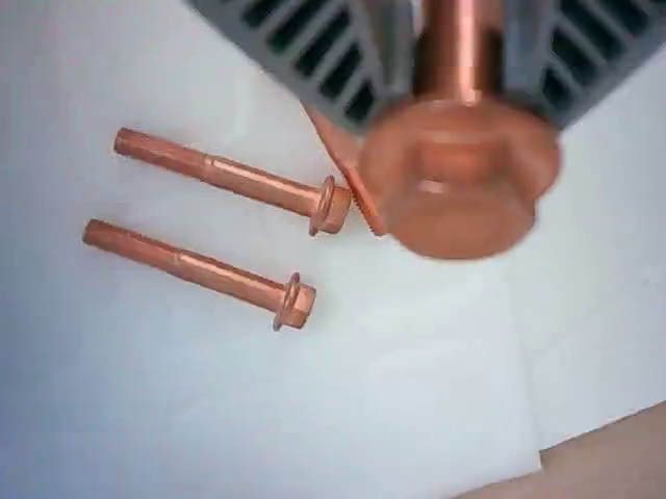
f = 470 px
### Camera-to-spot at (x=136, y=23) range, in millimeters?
approximately 243 mm

